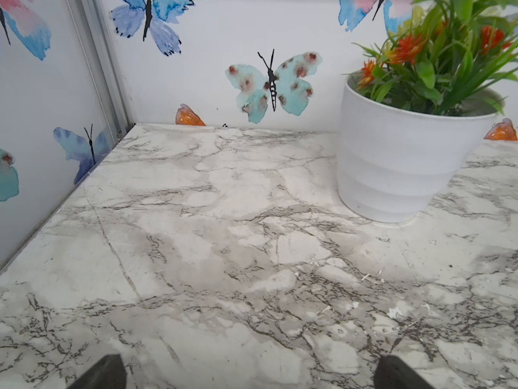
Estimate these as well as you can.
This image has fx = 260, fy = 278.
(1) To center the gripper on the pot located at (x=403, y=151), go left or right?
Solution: Relative to the end effector, the pot located at (x=403, y=151) falls on the right.
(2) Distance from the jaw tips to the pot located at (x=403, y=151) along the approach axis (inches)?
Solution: The approach-axis offset between the TCP and the pot located at (x=403, y=151) is 6.1 inches.
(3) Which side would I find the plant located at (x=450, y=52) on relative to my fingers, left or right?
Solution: Horizontally, the plant located at (x=450, y=52) is offset from the gripper to the right.
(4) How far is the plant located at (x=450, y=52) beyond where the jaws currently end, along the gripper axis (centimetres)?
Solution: Depth-wise, along the approach, the plant located at (x=450, y=52) lies in front of the fingers by 15.7 centimetres.
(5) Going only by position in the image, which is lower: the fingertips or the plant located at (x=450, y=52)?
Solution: In the image, the fingertips appear lower than the plant located at (x=450, y=52).
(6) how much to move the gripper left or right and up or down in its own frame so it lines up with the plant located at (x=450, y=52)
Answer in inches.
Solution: Aligning the claw with the plant located at (x=450, y=52) in the gripper's frame takes 5.8 inches right and 4.0 inches up.
